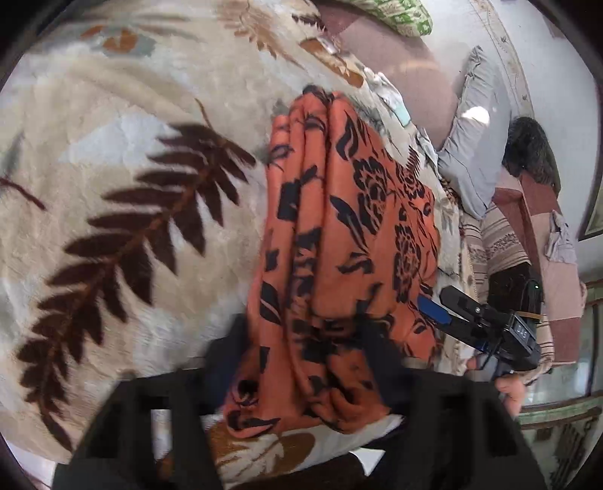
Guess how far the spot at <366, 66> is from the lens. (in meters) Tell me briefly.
Roughly 0.390 m.
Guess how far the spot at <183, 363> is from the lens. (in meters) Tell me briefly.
Roughly 0.089 m.
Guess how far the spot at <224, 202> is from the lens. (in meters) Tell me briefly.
Roughly 0.120 m.
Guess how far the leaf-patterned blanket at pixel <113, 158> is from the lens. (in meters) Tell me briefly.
Roughly 0.077 m.
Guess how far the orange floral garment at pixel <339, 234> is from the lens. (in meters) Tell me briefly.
Roughly 0.115 m.
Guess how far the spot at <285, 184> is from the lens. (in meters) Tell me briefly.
Roughly 0.125 m.
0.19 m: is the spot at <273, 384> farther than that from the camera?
no
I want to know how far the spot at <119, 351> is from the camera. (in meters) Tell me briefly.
Estimated at 0.070 m.
